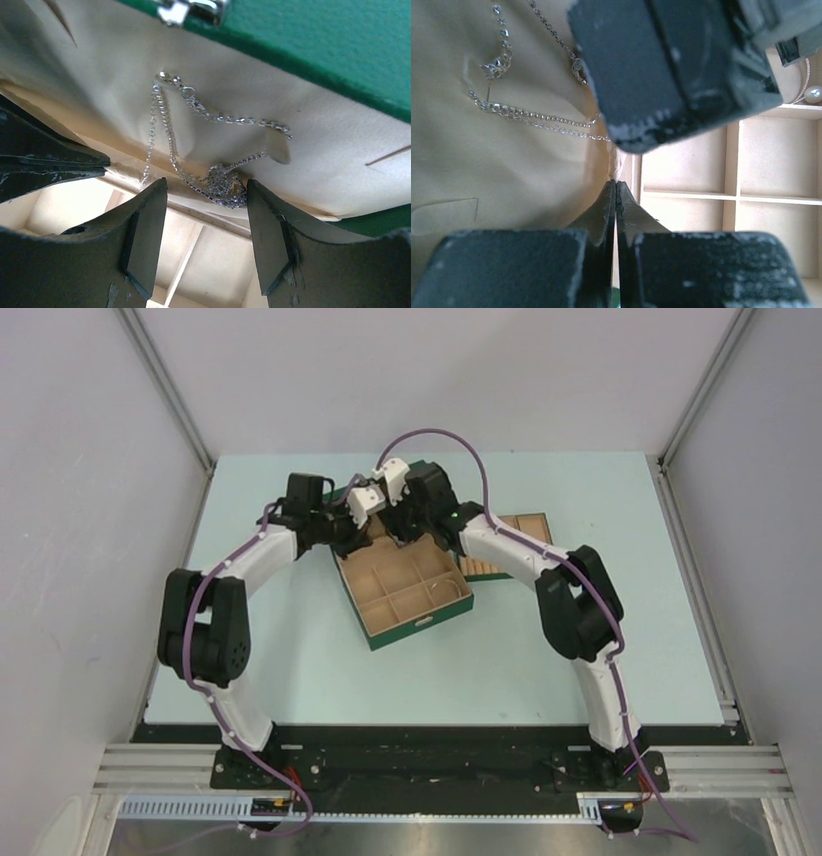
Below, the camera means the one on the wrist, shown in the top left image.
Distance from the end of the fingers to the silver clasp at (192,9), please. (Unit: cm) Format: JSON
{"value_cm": 10.9}
